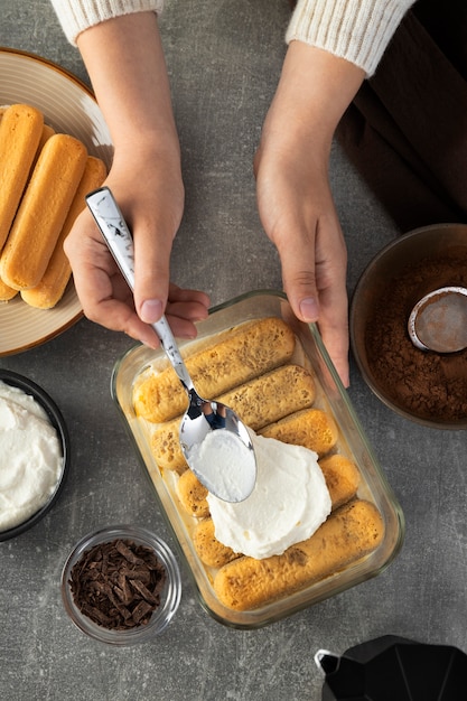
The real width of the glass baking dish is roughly 13.5 cm.
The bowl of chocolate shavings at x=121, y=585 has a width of 7.7 cm.
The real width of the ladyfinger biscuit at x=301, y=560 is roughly 2.5 cm.
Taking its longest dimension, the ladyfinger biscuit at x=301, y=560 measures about 11.1 cm.
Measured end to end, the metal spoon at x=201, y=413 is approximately 20.6 cm.
